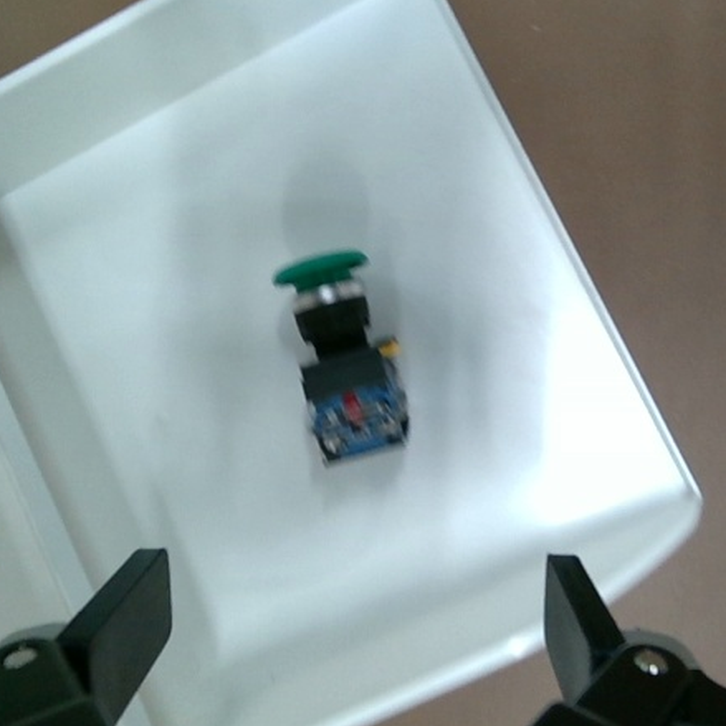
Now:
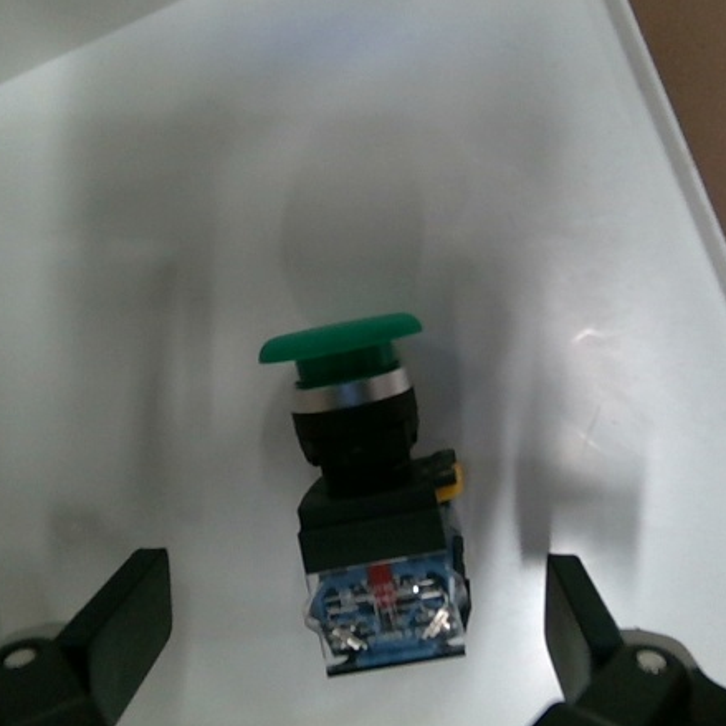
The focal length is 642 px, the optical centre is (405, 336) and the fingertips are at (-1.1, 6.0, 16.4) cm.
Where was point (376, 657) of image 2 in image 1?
[352, 452]
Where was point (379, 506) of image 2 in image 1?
[347, 359]
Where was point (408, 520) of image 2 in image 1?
[364, 365]
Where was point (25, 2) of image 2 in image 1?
[147, 81]
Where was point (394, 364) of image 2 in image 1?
[352, 279]
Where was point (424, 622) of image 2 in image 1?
[379, 428]
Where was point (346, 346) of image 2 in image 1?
[322, 269]
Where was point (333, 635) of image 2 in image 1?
[325, 442]
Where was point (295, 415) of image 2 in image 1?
[295, 315]
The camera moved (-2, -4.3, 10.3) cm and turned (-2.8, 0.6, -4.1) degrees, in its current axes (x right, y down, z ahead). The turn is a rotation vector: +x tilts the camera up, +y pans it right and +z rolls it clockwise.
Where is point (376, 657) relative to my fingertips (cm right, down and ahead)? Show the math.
Same point in image 1: (352, 452)
Lens distortion: small
With the camera's turn undone = (352, 452) rotated by (2.8, -0.6, 4.1) degrees = (339, 416)
Parallax in y = 416 - 657 = -241 px
Pixels from centre = 416 - 336 = 80 px
Depth = (focal length * move down - pixels from centre * move ahead) / parallax = (642 * (-4.3) - 80 * 10.3) / (-241) = (-2760.6 - 824) / (-241) = -3584.6 / (-241) = 14.9 cm
Right of the camera = (x - centre x) * depth / focal length = (376 - 405) * 14.9 / 642 = -0.7 cm
Down from the camera = (y - centre y) * depth / focal length = (657 - 336) * 14.9 / 642 = 7.5 cm
From the fingertips = (right, down, depth) - fingertips = (-0.7, 7.5, 14.9) - (-1.1, 6.0, 16.4) = (0.4, 1.5, -1.5) cm
Between the fingers? maybe
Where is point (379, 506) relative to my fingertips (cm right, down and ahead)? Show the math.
Same point in image 1: (347, 359)
Lens distortion: small
With the camera's turn undone = (347, 359) rotated by (2.8, -0.6, 4.1) degrees = (340, 323)
Parallax in y = 323 - 506 = -183 px
Pixels from centre = 323 - 336 = -13 px
Depth = (focal length * move down - pixels from centre * move ahead) / parallax = (642 * (-4.3) - (-13) * 10.3) / (-183) = (-2760.6 - (-133.9)) / (-183) = -2626.7 / (-183) = 14.4 cm
Right of the camera = (x - centre x) * depth / focal length = (379 - 405) * 14.4 / 642 = -0.6 cm
Down from the camera = (y - centre y) * depth / focal length = (506 - 336) * 14.4 / 642 = 3.8 cm
From the fingertips = (right, down, depth) - fingertips = (-0.6, 3.8, 14.4) - (-1.1, 6.0, 16.4) = (0.5, -2.2, -2.0) cm
Between the fingers? no
